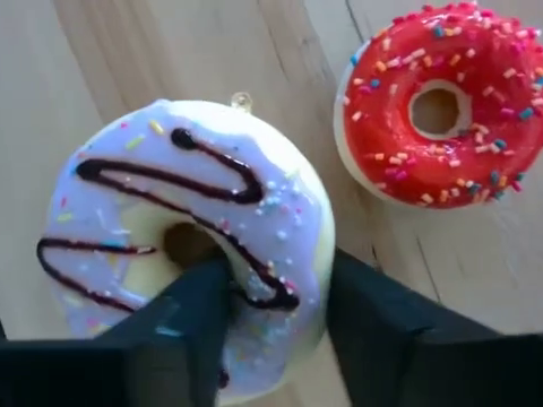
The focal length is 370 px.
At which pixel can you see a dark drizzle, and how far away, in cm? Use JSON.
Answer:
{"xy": [251, 193], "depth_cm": 7.7}

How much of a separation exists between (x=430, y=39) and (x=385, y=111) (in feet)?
0.059

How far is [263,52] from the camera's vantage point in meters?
0.104

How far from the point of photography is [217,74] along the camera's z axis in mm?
106

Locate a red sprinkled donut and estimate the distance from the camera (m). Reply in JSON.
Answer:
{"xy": [446, 107], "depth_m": 0.096}

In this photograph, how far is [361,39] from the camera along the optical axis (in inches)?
3.95

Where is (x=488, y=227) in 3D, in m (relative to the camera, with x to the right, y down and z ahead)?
(0.056, 0.006, 0.099)

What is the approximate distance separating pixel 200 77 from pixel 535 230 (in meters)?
0.099

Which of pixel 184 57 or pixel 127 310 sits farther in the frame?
pixel 184 57

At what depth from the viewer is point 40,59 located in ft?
0.371

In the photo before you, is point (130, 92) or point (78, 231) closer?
point (78, 231)

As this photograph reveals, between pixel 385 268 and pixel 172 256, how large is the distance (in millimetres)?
58

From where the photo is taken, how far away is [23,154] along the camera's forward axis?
0.116 metres

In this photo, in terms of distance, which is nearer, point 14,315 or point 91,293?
point 91,293

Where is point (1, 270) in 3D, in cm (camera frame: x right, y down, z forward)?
(-9.3, 2.3, 12.0)

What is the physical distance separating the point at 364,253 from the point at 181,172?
56mm

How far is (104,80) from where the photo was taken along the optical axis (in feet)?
0.363

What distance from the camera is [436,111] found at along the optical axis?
97 millimetres

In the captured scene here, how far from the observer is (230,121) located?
7.7cm
